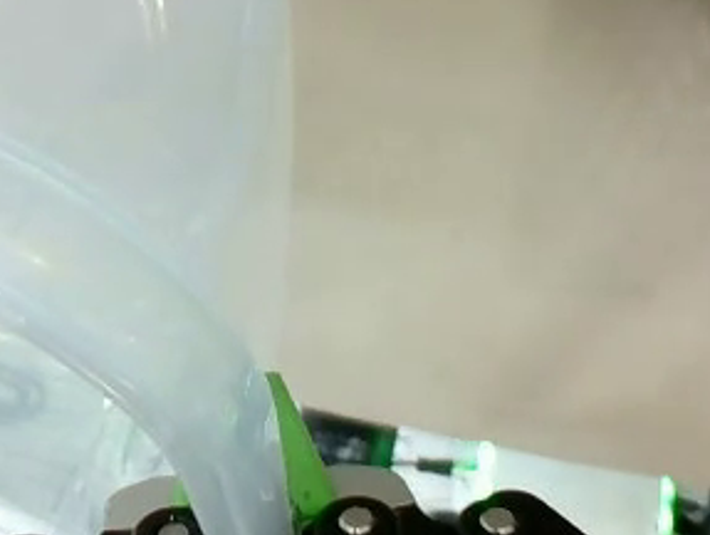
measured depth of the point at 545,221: 351 mm
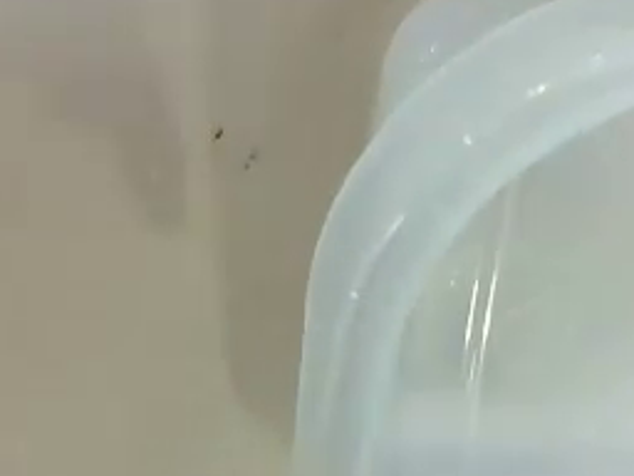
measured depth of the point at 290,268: 192 mm
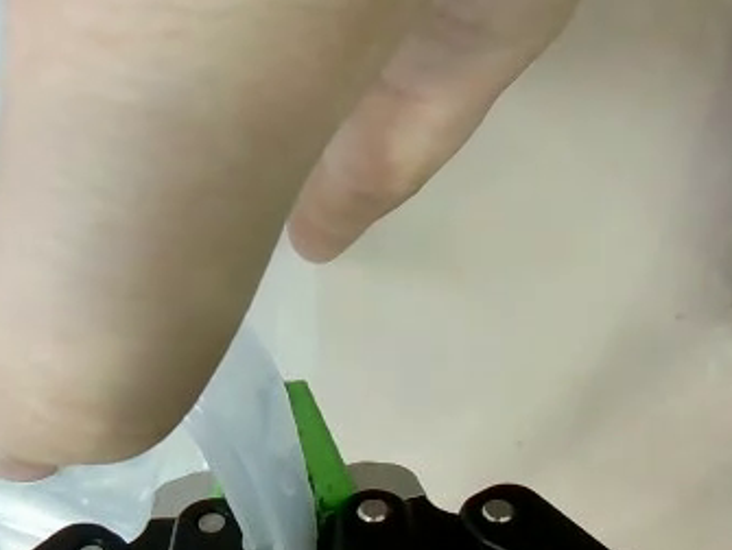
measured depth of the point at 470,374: 372 mm
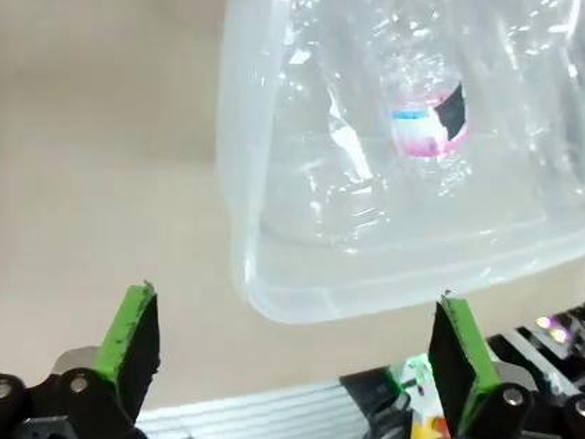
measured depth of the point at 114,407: 94 mm
